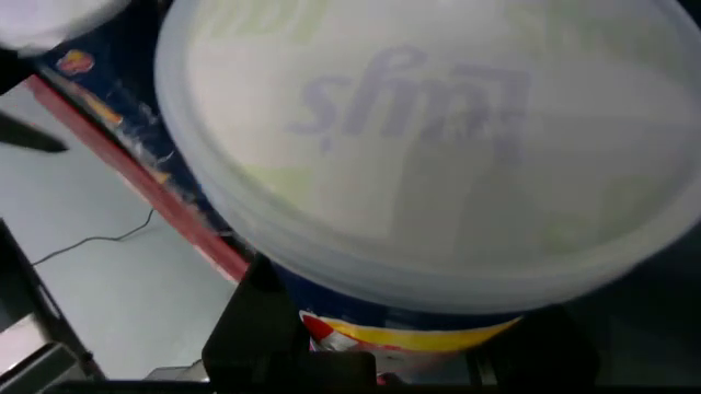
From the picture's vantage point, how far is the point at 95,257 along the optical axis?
1387 millimetres

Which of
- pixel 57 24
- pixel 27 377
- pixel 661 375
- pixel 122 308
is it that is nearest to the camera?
pixel 57 24

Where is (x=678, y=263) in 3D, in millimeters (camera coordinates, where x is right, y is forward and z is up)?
(243, 265, -48)

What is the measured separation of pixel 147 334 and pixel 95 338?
0.631 ft

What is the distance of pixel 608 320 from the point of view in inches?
10.00

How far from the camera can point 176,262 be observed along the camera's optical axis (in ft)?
4.313

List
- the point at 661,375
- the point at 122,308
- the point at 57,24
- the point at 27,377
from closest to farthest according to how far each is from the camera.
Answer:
1. the point at 57,24
2. the point at 661,375
3. the point at 27,377
4. the point at 122,308

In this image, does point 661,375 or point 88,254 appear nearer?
point 661,375

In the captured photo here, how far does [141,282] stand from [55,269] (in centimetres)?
38.1

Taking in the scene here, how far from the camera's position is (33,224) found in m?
1.476

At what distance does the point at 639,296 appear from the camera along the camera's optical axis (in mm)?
258

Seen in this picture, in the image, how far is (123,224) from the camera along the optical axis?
4.691 ft

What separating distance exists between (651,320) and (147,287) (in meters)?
1.423

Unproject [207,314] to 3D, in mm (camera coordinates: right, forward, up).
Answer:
(-472, 1208, -390)

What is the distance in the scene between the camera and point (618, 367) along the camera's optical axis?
0.793ft

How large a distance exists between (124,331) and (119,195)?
0.560 metres

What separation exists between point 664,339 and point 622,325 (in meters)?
0.024

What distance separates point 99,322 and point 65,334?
1006mm

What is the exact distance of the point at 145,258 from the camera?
4.423 ft

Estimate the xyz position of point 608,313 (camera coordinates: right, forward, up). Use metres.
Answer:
(0.185, 0.256, -0.082)

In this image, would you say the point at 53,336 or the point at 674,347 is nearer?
the point at 674,347

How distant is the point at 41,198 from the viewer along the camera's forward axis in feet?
5.004

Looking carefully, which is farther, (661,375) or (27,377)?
(27,377)
